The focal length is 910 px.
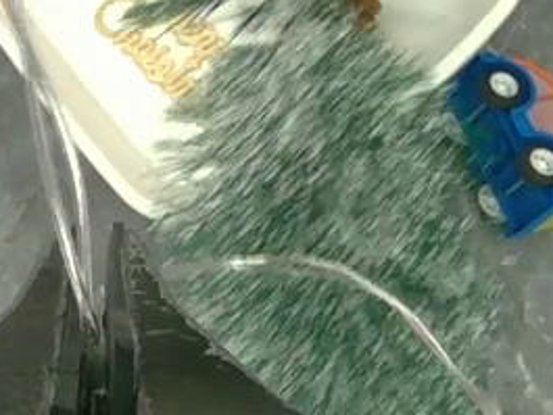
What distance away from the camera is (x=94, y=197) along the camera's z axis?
0.59m

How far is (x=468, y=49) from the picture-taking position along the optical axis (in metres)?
0.50

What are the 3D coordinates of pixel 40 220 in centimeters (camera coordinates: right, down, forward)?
(-15.7, 0.9, 58.7)

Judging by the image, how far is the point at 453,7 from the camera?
0.58 m

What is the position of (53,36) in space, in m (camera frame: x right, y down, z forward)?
(-0.159, -0.122, 0.622)

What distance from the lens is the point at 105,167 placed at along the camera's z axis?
0.51 m

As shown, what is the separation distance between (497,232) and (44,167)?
0.933 ft

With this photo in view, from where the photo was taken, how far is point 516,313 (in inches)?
21.07

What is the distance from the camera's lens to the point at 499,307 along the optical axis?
536mm

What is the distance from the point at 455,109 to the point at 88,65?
0.798ft

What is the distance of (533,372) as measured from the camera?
525 millimetres

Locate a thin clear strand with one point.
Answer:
(15, 7)

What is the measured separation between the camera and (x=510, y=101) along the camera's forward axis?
51.2cm
